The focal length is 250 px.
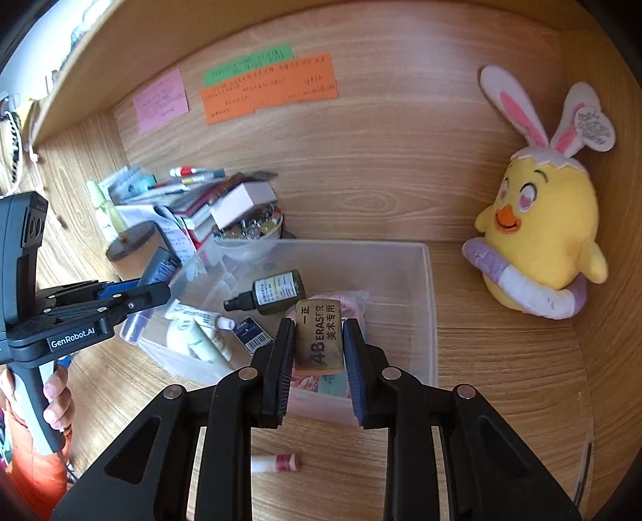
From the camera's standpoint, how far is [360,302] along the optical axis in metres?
0.233

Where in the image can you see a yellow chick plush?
(538, 245)

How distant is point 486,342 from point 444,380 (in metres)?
0.066

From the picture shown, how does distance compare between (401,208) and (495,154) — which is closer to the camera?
(495,154)

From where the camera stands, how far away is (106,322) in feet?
0.354

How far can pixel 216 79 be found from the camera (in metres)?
0.263

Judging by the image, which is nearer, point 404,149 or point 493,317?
point 493,317

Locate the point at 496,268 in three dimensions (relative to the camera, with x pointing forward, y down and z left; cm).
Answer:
(18.0, 0.2, -16.2)

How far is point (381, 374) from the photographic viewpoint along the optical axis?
0.076 meters

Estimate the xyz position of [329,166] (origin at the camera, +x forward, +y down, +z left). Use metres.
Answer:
(0.320, -0.136, -0.018)

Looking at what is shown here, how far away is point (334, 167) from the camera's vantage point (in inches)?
12.53

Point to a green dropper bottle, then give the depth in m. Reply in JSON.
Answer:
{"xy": [277, 293], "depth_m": 0.254}

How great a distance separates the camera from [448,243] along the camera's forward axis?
334 mm

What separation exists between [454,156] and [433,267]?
149mm

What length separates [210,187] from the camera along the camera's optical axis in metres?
0.328

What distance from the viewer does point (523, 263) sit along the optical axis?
6.49 inches

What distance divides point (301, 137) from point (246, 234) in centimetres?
15.2

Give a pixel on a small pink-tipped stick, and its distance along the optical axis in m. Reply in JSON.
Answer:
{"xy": [277, 463], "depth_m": 0.144}

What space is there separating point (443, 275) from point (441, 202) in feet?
0.332

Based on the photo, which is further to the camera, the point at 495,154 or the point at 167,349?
the point at 495,154
